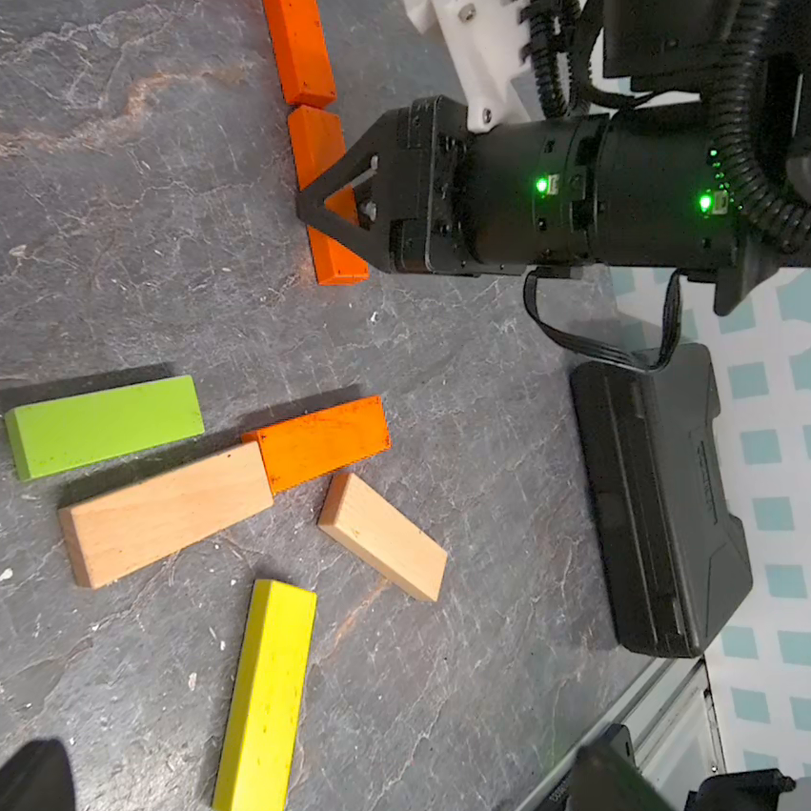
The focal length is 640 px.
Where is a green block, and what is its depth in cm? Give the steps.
Pixel: (74, 432)
Endpoints: (11, 447), (196, 400)
Span in the image = √((196 - 11)² + (447 - 400)²) = 191 px
True span ≈ 7.5 cm
Distance = focal length × true span / span in the image = 640 × 7.5 / 191 = 25.1 cm
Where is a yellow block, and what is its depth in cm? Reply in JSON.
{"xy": [272, 670], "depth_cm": 27.9}
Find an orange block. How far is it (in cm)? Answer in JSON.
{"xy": [316, 444], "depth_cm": 31.6}
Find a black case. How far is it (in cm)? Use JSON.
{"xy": [672, 536], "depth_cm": 49.6}
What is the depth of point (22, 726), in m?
0.221
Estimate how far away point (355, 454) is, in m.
0.333
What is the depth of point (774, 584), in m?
0.607
